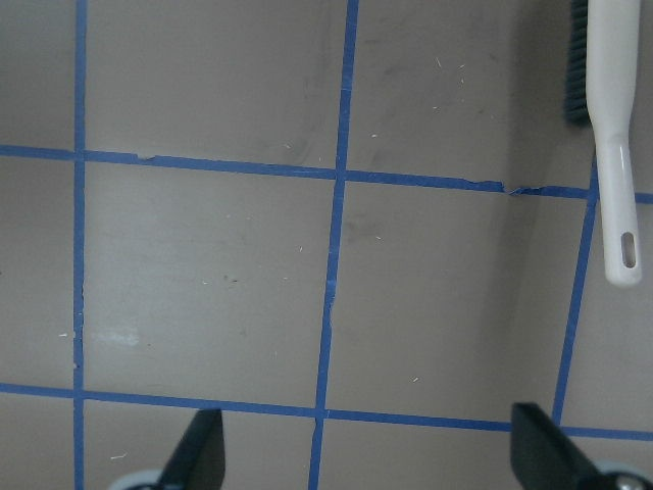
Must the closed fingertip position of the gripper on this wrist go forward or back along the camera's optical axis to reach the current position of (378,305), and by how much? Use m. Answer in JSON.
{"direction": "forward", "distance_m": 0.300}

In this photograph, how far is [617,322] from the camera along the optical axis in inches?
18.11

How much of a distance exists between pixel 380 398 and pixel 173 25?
402mm

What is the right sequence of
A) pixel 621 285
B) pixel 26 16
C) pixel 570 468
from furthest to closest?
pixel 26 16 → pixel 621 285 → pixel 570 468

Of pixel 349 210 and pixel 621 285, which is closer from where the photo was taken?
pixel 621 285

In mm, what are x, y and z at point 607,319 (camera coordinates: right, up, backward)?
(272, -70, -460)

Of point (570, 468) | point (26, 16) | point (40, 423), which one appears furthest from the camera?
point (40, 423)

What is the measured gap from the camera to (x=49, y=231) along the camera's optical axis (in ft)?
1.49

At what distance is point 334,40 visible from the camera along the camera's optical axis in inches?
16.64

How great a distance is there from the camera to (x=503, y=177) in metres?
0.44

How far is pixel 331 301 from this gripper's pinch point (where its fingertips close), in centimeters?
30.0

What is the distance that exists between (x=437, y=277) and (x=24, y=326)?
16.10 inches

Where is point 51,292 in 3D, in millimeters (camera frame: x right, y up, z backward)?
(-271, -45, -463)

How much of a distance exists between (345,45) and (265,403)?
352 millimetres

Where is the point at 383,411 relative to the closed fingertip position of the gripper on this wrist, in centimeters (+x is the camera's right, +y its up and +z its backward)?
(4.3, -10.9, -31.8)

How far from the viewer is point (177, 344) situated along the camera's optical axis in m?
0.47

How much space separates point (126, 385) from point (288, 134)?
29.8 cm

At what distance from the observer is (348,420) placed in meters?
0.48

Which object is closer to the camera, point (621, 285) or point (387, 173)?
point (621, 285)

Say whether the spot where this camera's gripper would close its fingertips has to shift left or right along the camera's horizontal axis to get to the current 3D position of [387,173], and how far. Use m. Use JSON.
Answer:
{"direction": "right", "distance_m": 0.043}

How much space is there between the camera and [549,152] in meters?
0.44

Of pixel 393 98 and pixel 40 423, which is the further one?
pixel 40 423

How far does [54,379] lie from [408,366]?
0.36 metres

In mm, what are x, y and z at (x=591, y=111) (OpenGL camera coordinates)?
(213, 109, -382)

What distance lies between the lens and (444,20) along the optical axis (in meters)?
0.42

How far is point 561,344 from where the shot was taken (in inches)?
18.28

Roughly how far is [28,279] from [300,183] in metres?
0.28
